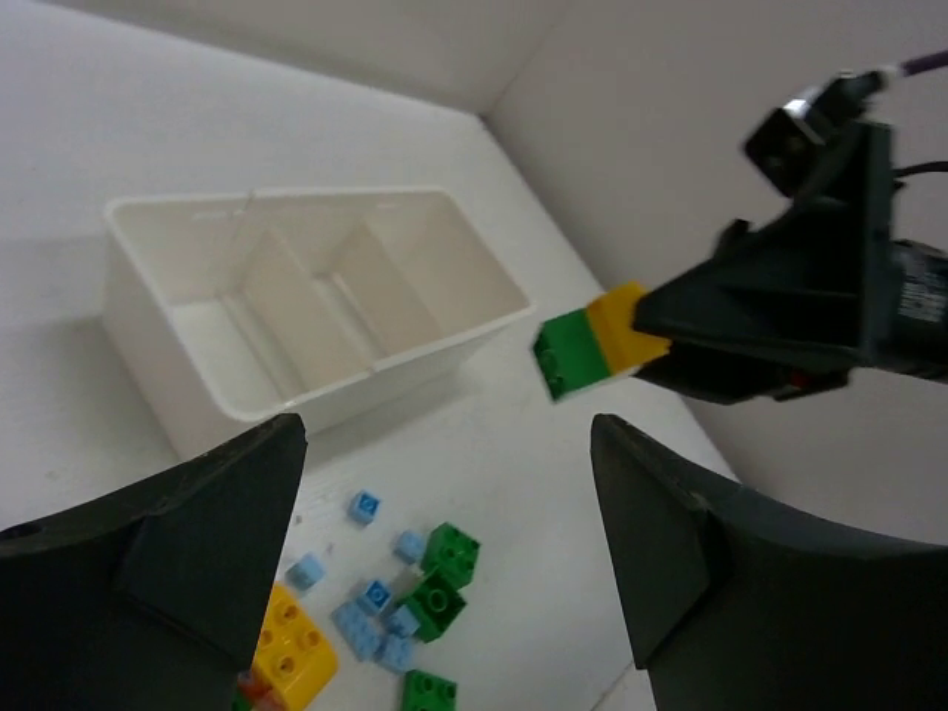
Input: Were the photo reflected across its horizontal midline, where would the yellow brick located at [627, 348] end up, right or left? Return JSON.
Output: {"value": "right"}
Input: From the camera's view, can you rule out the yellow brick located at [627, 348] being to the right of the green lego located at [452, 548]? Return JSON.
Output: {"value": "no"}
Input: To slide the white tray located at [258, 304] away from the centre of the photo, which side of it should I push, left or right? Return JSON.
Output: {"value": "right"}
